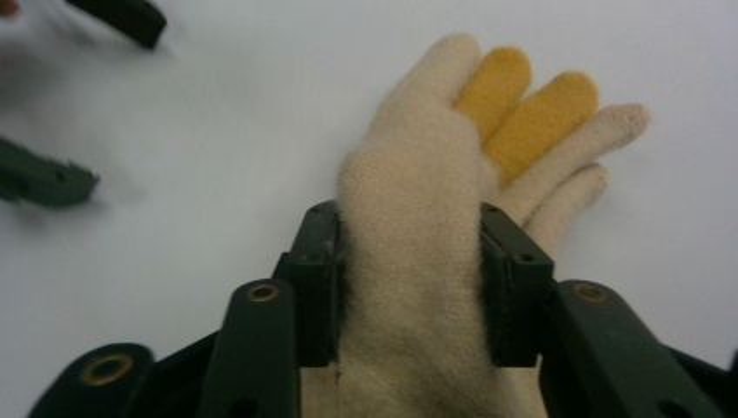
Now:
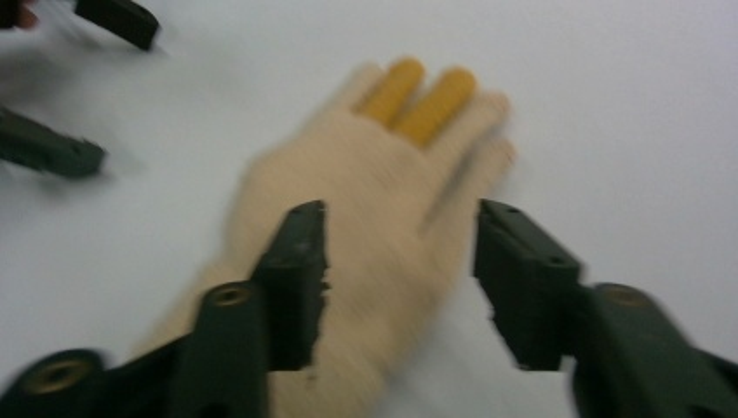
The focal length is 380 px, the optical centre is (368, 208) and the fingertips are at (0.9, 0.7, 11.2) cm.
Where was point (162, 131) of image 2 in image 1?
[165, 148]
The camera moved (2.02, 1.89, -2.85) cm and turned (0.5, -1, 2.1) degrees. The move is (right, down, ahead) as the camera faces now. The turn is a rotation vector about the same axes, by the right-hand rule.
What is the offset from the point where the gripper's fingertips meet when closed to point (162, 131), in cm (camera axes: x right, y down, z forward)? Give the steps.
Same point in image 1: (165, 148)
Lens distortion: small
Corrected for the turn = (165, 148) rotated by (-0.5, 1, -2.1) degrees = (172, 159)
Parallax in y = 159 - 131 = 28 px
Pixels from centre = 159 - 208 = -49 px
Depth = (focal length · move down - pixels from centre · move ahead) / parallax = (380 · 1.89 - (-49) · (-2.85)) / 28 = (718.2 - 139.65) / 28 = 578.55 / 28 = 20.7 cm
Right of the camera = (x - centre x) · depth / focal length = (162 - 368) · 20.7 / 380 = -11.2 cm
Down from the camera = (y - centre y) · depth / focal length = (131 - 208) · 20.7 / 380 = -4.2 cm
From the fingertips = (right, down, depth) - fingertips = (-11.2, -4.2, 20.7) - (0.9, 0.7, 11.2) = (-12.1, -4.9, 9.5) cm
Would closing now pinch that exact spot? no
